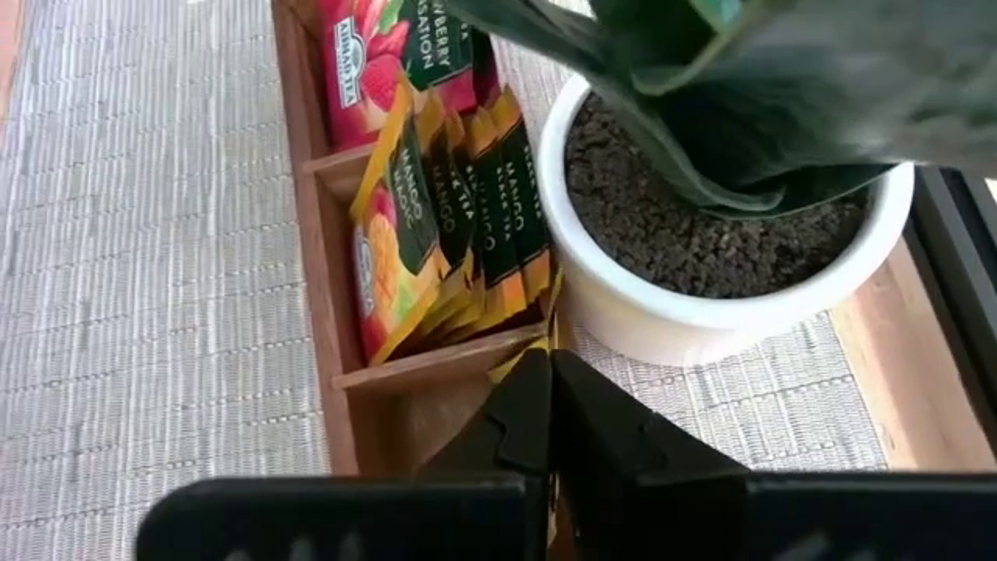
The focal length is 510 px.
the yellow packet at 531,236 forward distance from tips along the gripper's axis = 42 millimeters.
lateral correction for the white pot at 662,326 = Right.
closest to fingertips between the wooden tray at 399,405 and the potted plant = The potted plant.
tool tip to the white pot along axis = 21 millimeters.
